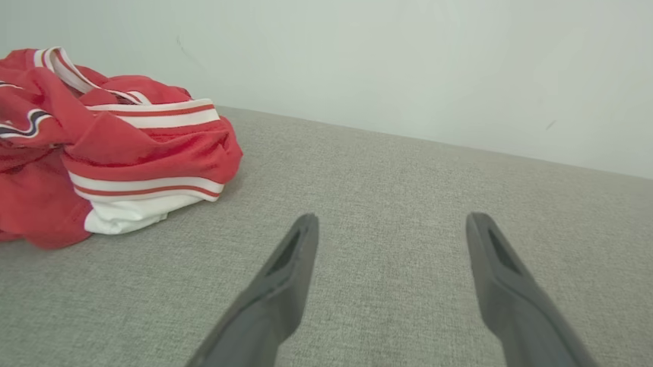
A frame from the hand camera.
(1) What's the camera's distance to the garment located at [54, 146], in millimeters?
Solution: 253 mm
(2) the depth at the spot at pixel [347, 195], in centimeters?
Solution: 31.0 cm
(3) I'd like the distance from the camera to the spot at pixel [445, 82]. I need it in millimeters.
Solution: 563 mm
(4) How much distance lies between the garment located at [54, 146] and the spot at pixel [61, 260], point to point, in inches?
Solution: 2.8 in
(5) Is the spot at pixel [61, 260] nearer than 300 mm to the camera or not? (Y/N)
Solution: Y
